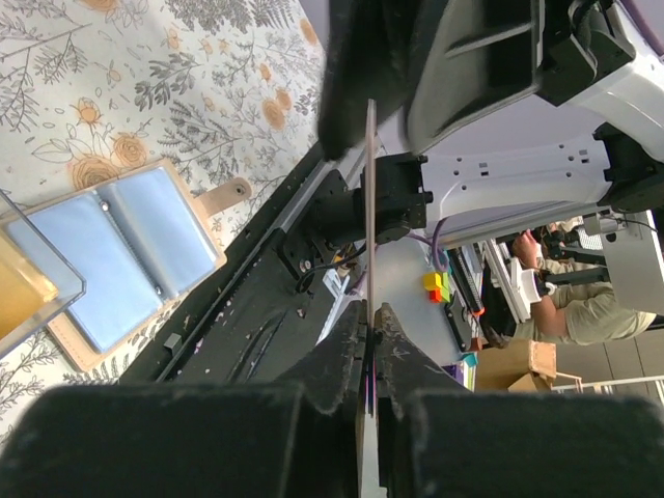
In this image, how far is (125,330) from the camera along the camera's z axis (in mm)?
323

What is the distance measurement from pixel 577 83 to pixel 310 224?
336 millimetres

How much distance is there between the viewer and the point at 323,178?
60.1cm

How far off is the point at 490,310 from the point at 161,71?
132.5 centimetres

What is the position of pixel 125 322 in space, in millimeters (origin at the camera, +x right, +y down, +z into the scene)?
(-143, 51, 324)

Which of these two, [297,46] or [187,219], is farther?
[297,46]

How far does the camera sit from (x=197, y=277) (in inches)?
15.18

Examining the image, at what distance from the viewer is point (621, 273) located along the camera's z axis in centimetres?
101.2

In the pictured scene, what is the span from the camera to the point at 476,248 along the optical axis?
3.883 feet

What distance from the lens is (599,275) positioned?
1301mm

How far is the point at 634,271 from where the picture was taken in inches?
38.37

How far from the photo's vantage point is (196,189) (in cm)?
42.3

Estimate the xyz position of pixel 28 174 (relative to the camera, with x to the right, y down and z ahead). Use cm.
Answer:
(-19.4, -4.8, 30.5)

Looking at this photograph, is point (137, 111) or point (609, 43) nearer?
point (609, 43)

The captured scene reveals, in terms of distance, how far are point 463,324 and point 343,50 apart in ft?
2.77

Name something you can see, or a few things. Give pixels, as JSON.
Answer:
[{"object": "clear case", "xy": [37, 259]}]

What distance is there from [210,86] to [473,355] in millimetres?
720

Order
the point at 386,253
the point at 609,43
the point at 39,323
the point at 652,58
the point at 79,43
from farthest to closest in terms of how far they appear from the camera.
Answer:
the point at 386,253
the point at 79,43
the point at 652,58
the point at 609,43
the point at 39,323
